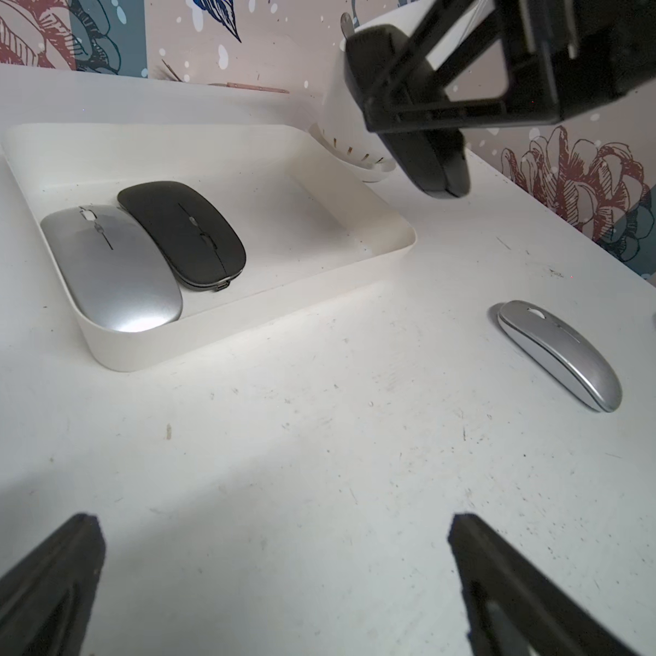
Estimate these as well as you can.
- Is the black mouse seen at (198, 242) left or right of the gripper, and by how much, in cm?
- 5.4 cm to the left
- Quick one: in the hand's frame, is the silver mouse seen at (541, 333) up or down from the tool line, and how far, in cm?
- 6.4 cm down
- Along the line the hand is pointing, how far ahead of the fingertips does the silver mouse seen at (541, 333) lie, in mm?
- 215 mm
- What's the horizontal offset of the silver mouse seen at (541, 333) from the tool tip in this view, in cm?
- 22.7 cm to the right
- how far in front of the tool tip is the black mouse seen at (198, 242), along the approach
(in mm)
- 185 mm
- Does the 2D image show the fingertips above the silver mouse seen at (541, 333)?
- no
